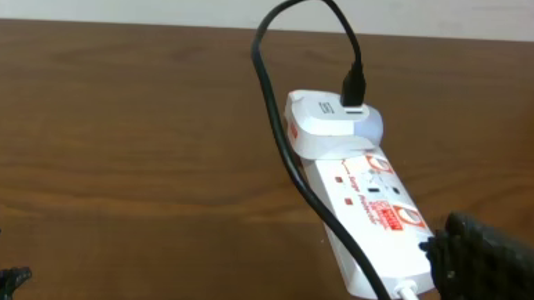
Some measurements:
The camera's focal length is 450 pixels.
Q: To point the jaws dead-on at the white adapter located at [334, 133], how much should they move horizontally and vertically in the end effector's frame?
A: It's 97 mm right and 92 mm down.
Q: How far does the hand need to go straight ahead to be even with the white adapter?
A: 222 mm along the approach axis.
